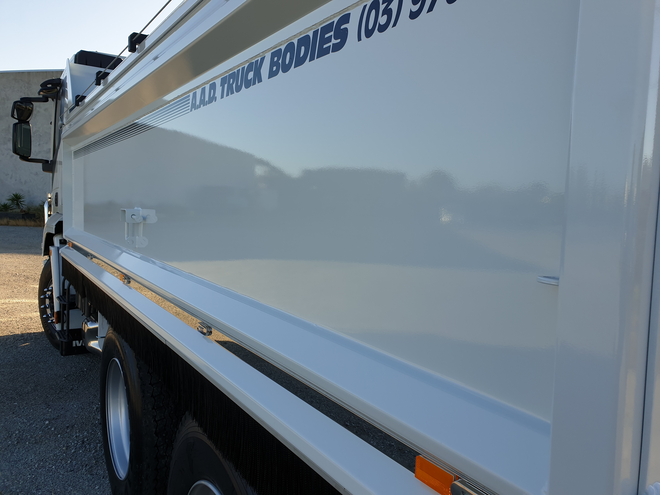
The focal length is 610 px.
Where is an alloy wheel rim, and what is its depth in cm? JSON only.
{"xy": [117, 418], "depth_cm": 335.9}
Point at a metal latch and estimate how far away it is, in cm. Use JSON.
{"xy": [136, 224], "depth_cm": 301.5}
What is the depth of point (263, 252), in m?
2.045
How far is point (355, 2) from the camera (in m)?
1.752
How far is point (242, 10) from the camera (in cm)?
209.9
